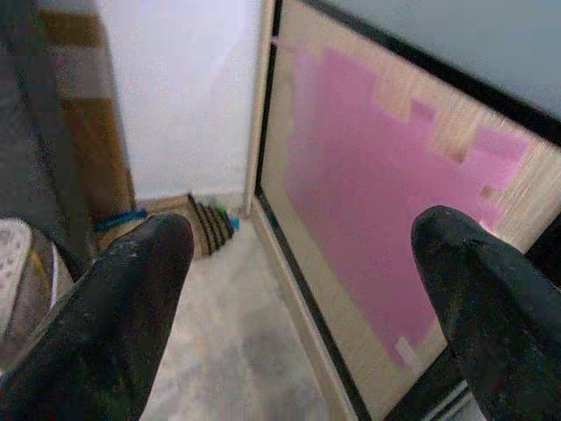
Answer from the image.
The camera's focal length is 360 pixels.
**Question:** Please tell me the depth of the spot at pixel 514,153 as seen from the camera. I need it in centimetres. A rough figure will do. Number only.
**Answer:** 33

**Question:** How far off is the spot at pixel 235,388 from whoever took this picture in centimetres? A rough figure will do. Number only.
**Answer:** 77

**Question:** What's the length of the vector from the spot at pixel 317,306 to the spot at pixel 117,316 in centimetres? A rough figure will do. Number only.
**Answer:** 78

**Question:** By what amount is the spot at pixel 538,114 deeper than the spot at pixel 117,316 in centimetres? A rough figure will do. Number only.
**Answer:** 25

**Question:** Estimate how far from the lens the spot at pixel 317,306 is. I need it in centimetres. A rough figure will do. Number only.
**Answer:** 81

